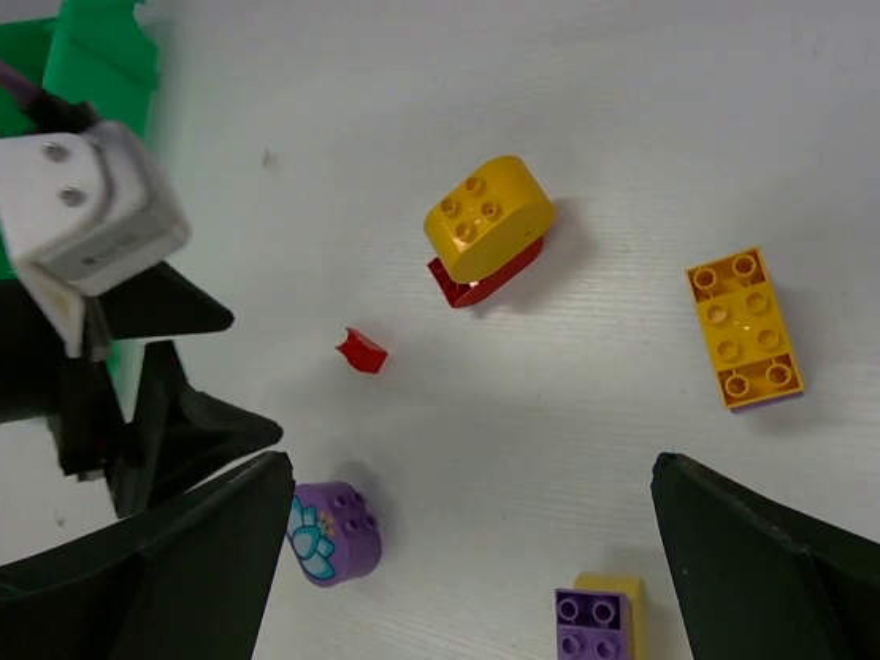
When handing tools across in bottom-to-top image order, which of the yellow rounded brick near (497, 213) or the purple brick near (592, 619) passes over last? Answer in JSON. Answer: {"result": "the yellow rounded brick"}
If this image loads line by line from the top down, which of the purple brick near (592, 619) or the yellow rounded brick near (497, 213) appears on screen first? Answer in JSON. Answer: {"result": "the yellow rounded brick"}
